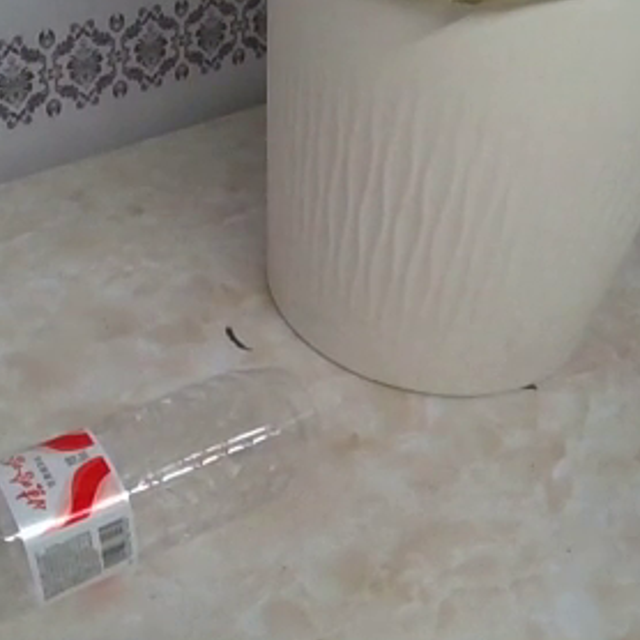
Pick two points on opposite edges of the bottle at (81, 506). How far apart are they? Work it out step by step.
Physical size ≈ 6.5 cm
Edge pixels: (54, 439), (109, 573)
Apparent size = √((109 - 54)² + (573 - 439)²) = 145 px
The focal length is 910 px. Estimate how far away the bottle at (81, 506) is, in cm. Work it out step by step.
Depth = focal length · physical size / apparent size = 910 · 6.5 / 145 = 40.8 cm
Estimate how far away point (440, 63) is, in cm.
39.4
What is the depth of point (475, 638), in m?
0.42
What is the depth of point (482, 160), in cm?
42.1
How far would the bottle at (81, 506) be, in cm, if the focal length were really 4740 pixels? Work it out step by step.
Depth = focal length · physical size / apparent size = 4740 · 6.5 / 145 = 212.5 cm
